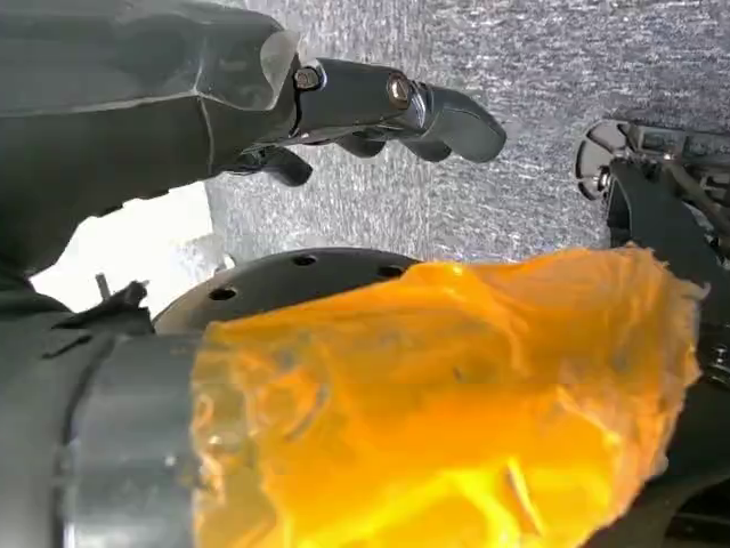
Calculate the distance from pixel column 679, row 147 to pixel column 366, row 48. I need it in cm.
51.2 cm
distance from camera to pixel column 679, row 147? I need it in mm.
Approximately 498 mm.
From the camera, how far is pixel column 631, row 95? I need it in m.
Maybe 0.542 m.
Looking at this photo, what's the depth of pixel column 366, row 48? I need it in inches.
Somewhere near 32.0 in.
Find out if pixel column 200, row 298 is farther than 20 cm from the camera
no
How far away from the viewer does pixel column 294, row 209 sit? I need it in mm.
1152 mm from the camera.
